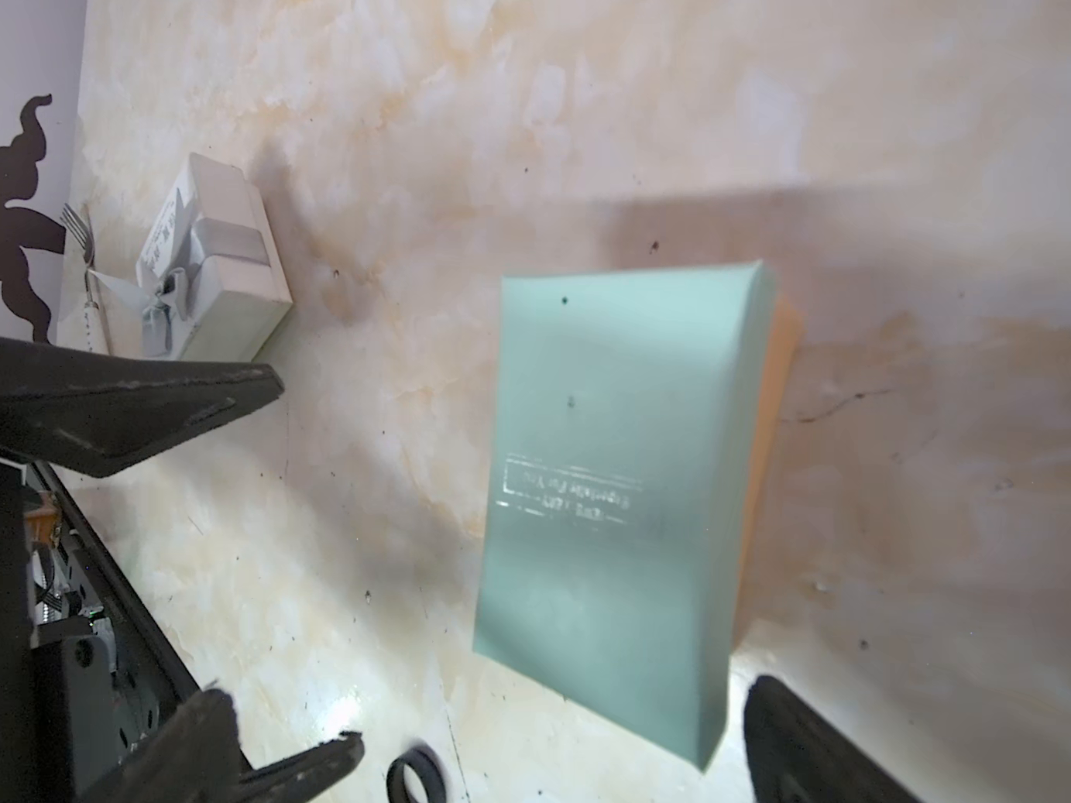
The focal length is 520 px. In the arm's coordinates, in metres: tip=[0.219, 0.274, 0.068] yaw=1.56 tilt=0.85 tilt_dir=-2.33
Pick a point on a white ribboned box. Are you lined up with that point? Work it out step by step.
White ribboned box: pixel (209, 235)
Spot straight below the gripper: (539, 687)
Gap right in the picture ≈ -0.165 m
Gap up in the picture ≈ 0.128 m
Picture right, in the arm's axes = (cos(yaw), sin(yaw)) = (cos(1.56), sin(1.56)) = (0.011, 1.000)
Picture up, in the arm's axes = (-sin(yaw), cos(yaw)) = (-1.000, 0.011)
Move = gap right · picture right + gap up · picture up = -0.165 · (0.011, 1.000) + 0.128 · (-1.000, 0.011) = (-0.130, -0.164) m
New position = tip + move = (0.219, 0.274) + (-0.130, -0.164) = (0.089, 0.110) m
Distance to move = √((-0.130)² + (-0.164)²) = 0.209 m
Lined up (within 0.02 m)? 0.209 ≥ 0.02, so no
